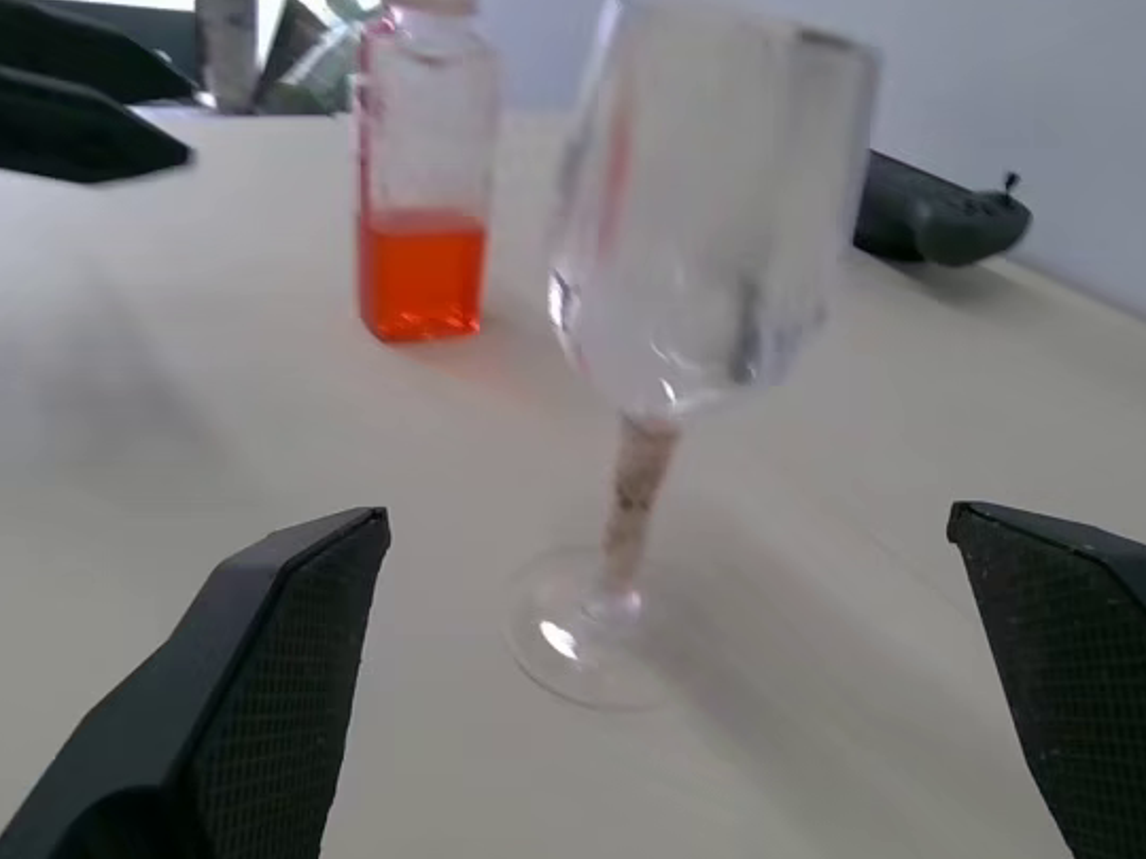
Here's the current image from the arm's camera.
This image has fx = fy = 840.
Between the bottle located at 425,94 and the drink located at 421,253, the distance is 0.069 m.
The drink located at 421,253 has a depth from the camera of 0.369 m.
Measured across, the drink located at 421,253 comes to 0.054 m.
